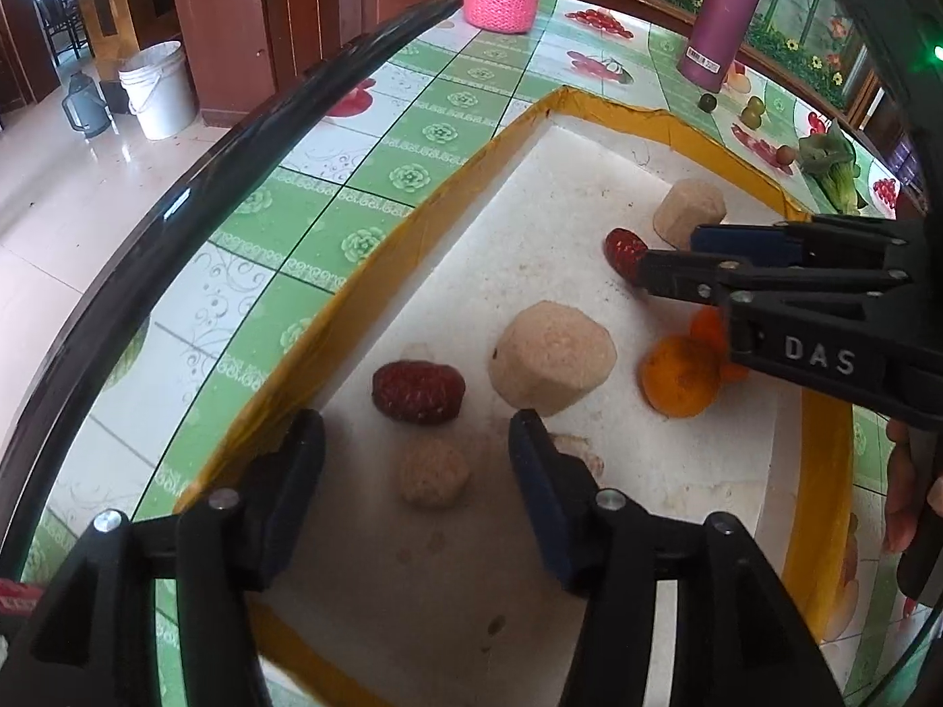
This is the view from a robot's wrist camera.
the dark fruit at pixel [419, 392] maximum length - 0.029 m
the dark fruit at pixel [419, 392] span across - 0.020 m
3D dist the dark fruit at pixel [419, 392] to the yellow-rimmed tray at pixel [396, 611] - 0.070 m
